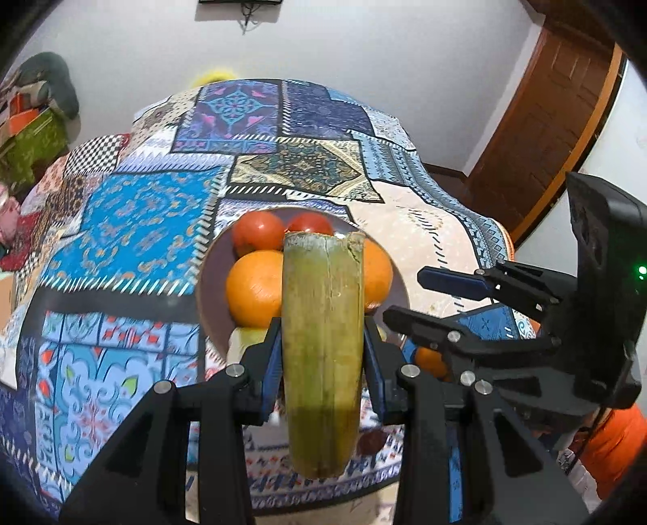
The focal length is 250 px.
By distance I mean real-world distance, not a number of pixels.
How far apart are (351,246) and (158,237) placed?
0.216 meters

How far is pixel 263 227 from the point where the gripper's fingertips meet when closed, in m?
0.108

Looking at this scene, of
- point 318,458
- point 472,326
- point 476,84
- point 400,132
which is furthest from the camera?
point 476,84

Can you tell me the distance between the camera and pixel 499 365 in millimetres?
92

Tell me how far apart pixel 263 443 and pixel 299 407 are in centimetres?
8.9

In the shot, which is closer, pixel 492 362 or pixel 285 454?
pixel 492 362

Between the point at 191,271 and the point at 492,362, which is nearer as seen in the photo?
the point at 492,362

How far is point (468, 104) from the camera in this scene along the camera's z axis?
1.424 m

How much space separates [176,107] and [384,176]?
502 mm

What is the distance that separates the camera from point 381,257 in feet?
0.681

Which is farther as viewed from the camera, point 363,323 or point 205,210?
point 205,210

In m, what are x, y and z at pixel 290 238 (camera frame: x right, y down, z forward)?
(-0.015, -0.009, 0.106)

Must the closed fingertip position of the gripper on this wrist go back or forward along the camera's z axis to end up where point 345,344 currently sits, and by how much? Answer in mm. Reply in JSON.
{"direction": "back", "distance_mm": 41}

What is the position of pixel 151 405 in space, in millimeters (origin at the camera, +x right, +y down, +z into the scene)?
(-53, 44, 52)

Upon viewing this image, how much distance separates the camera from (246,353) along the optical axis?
0.292 feet

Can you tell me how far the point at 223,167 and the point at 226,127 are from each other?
12.8 centimetres

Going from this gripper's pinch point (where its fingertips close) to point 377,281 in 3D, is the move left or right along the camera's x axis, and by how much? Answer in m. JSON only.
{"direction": "right", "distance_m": 0.043}

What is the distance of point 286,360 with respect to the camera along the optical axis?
0.091 m

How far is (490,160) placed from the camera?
167.9 centimetres

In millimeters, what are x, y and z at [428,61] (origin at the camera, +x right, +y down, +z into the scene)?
(668, -1279, 1111)

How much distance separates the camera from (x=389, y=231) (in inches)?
12.27

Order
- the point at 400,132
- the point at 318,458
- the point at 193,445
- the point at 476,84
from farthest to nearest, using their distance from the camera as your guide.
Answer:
the point at 476,84, the point at 400,132, the point at 193,445, the point at 318,458

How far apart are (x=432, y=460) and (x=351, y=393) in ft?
0.159

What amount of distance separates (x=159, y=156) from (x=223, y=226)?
0.840 ft

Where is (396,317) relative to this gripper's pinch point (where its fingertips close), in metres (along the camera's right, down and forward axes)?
(0.043, -0.001, 0.011)

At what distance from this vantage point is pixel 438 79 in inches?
48.43

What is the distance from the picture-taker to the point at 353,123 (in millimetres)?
506
